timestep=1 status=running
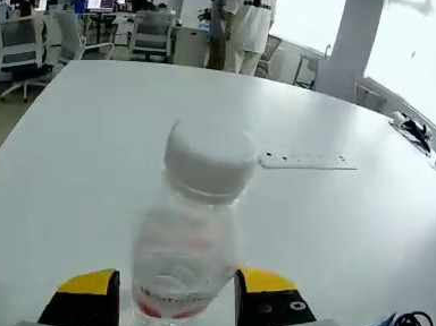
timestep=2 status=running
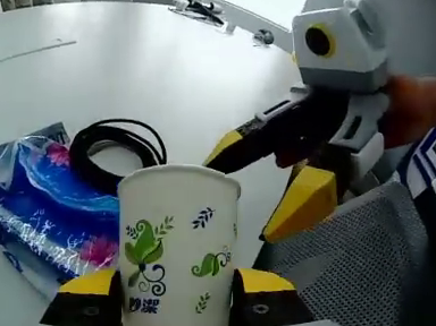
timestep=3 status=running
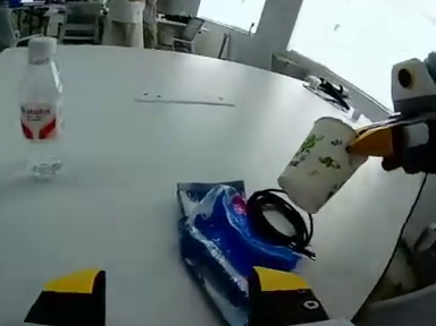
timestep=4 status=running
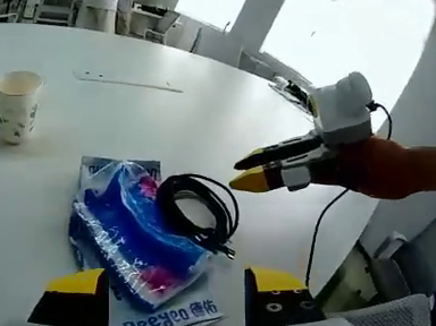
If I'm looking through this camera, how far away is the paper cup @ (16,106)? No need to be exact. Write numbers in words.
eight inches

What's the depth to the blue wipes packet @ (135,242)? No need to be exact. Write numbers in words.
eight inches

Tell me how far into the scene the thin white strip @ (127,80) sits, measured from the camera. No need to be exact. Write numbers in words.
twenty-one inches

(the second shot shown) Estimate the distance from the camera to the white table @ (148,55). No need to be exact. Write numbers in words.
twenty inches

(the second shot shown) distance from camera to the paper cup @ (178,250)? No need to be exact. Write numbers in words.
four inches

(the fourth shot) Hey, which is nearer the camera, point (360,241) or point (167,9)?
point (360,241)

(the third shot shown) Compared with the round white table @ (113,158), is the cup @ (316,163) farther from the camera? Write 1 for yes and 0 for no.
0

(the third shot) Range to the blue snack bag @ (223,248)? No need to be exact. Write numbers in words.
ten inches

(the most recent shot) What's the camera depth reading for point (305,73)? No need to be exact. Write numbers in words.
ninety-seven inches

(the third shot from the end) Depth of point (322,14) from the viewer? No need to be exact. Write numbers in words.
five inches

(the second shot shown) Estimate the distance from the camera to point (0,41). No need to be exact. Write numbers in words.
fourteen inches

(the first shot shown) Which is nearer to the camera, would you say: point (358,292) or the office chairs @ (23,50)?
point (358,292)

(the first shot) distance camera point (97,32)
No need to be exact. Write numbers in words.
ninety-nine inches

